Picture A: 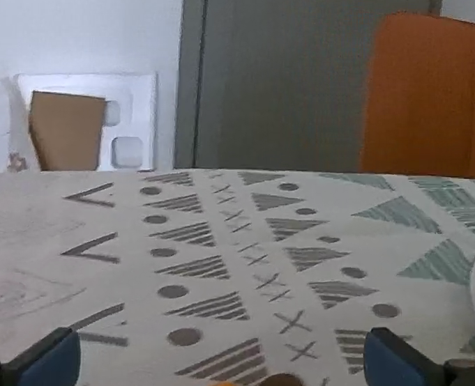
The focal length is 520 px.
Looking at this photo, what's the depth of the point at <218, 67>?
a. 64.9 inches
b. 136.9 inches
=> a.
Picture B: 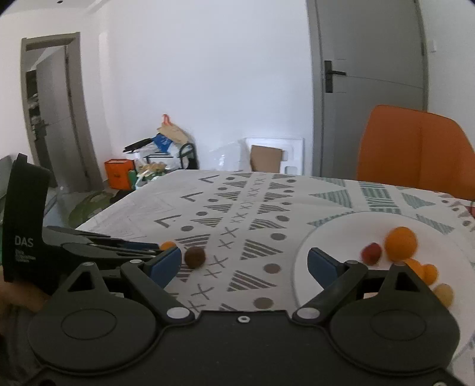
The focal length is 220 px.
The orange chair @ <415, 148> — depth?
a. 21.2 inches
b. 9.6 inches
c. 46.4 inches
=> a.
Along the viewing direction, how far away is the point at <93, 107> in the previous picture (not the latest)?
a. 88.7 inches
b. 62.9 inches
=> b.
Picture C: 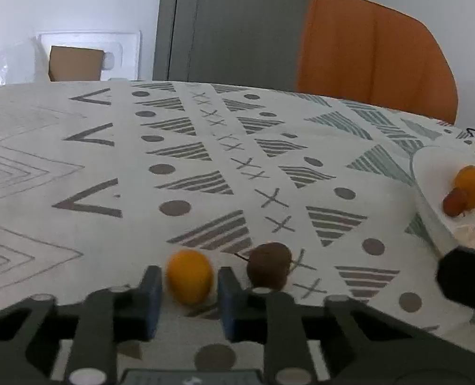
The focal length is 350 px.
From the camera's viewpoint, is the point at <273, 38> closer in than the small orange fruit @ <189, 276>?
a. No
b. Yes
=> a.
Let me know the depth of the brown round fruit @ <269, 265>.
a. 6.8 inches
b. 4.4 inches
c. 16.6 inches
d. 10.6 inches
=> a.
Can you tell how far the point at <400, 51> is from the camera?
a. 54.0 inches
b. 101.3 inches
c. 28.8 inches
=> c.
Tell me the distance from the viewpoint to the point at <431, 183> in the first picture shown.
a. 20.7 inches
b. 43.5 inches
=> a.
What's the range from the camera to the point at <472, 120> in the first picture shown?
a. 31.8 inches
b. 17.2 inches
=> a.
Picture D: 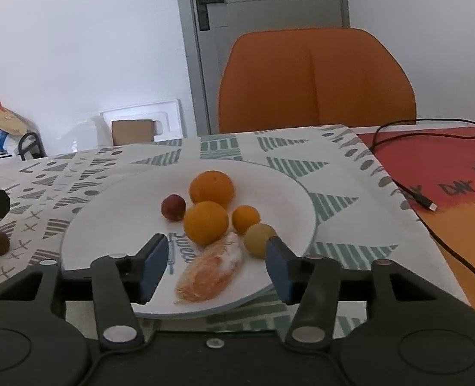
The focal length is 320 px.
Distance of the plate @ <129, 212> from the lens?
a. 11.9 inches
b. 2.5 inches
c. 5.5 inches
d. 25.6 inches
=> a.
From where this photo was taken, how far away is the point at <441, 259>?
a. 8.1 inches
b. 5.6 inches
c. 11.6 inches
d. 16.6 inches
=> a.
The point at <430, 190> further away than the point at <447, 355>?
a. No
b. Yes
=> b.
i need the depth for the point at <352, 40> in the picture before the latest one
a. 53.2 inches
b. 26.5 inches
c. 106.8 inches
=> b.
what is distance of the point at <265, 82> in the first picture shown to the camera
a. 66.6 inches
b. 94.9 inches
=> a.
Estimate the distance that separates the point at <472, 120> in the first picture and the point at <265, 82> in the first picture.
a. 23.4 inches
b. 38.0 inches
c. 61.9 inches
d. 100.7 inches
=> b.
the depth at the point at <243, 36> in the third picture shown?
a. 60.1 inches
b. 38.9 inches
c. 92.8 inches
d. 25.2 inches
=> a.
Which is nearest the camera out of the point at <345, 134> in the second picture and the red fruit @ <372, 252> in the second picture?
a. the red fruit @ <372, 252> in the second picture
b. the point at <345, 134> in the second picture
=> a.
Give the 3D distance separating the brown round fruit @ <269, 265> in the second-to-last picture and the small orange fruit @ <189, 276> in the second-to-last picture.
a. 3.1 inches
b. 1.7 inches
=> b.
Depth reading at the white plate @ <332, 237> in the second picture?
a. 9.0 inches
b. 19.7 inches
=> a.
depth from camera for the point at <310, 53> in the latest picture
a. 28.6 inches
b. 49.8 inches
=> a.
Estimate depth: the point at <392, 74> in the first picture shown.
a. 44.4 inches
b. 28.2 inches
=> b.
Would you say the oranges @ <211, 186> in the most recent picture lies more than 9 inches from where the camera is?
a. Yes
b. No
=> a.
